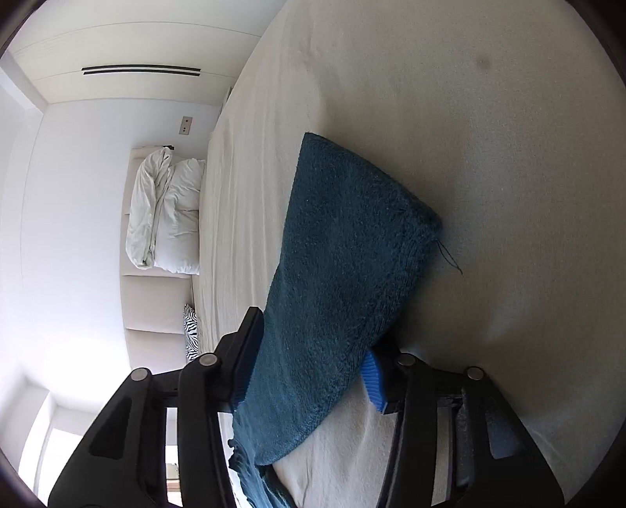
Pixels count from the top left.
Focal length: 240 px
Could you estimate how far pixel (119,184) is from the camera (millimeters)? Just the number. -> 1427
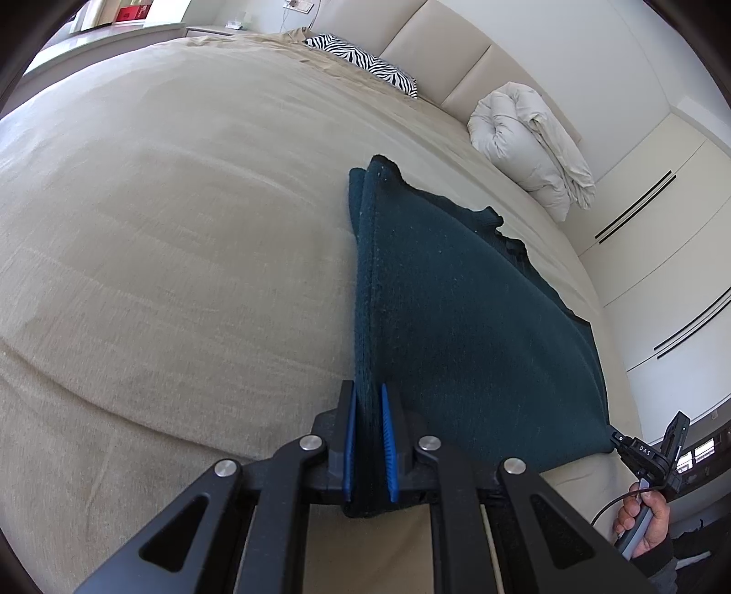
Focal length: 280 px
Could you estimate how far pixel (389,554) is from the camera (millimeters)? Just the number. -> 89
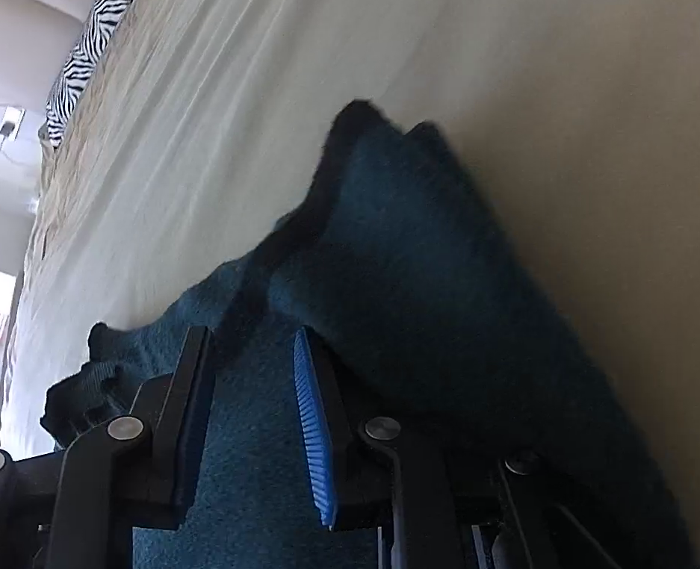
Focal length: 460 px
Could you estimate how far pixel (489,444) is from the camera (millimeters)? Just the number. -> 93
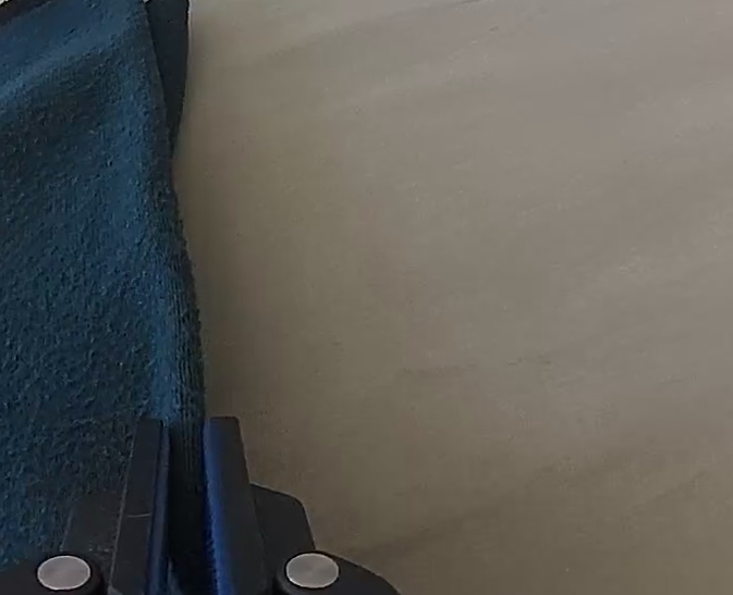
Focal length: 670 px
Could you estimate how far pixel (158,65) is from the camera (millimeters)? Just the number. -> 204
